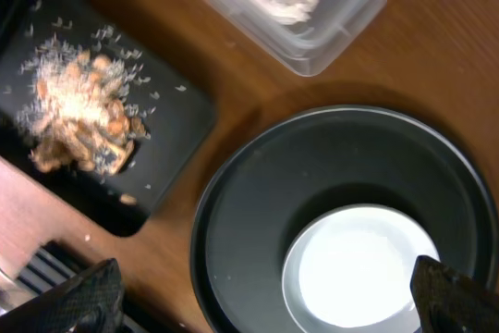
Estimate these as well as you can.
the black tray at x=179, y=124 left or right of hand = left
end effector approach offset of the black tray at x=179, y=124 (cm) = 26.0
